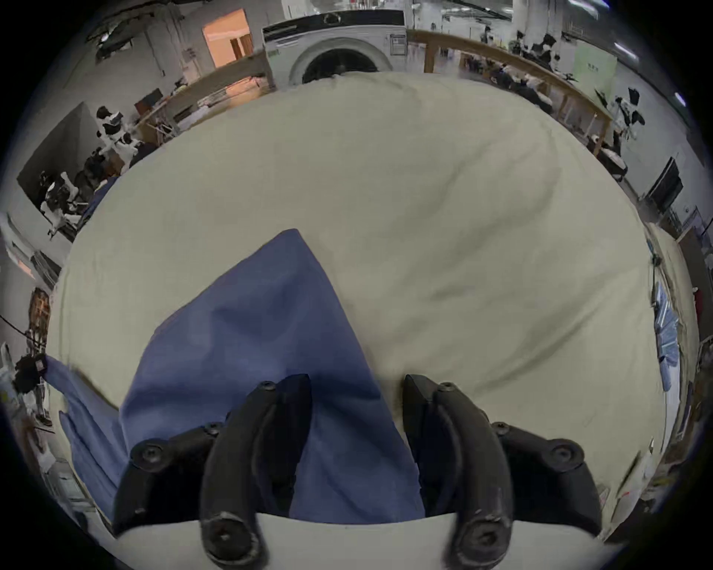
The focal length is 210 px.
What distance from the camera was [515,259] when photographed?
0.392 feet

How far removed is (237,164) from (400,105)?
235mm

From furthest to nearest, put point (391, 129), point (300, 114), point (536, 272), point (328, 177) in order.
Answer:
point (300, 114)
point (391, 129)
point (328, 177)
point (536, 272)

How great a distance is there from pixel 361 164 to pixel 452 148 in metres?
0.099

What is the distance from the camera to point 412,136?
0.604 ft

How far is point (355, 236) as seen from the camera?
5.35 inches

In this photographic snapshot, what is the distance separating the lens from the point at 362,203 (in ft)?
0.483

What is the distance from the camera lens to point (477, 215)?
0.444 ft

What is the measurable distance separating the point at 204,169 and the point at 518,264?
36.7 centimetres

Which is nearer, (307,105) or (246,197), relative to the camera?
(246,197)

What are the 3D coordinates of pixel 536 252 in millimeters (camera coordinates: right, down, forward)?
(136, -25, 120)

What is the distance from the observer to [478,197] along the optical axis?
142 mm

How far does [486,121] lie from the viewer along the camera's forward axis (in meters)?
0.207

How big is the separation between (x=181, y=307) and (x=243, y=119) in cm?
38.4

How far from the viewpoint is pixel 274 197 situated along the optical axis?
0.161 metres

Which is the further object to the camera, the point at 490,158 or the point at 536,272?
the point at 490,158

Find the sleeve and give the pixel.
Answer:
[271,317]

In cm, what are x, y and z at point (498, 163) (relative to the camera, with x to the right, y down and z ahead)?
(14.7, -12.6, 16.2)
